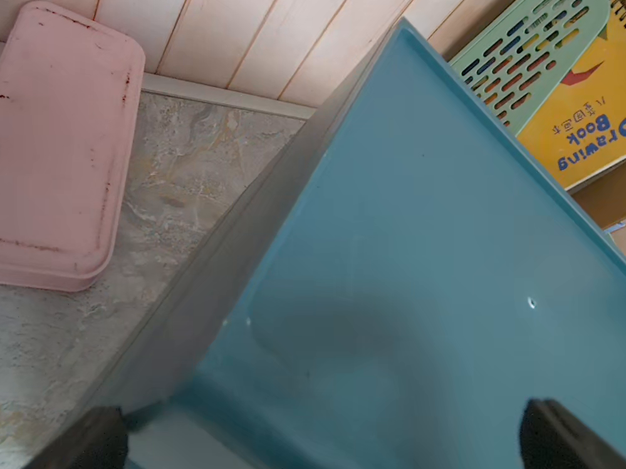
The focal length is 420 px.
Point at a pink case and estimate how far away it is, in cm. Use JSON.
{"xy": [34, 192], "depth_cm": 25.5}
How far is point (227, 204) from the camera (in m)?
0.37
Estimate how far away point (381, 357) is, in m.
0.10
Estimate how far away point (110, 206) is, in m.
0.28
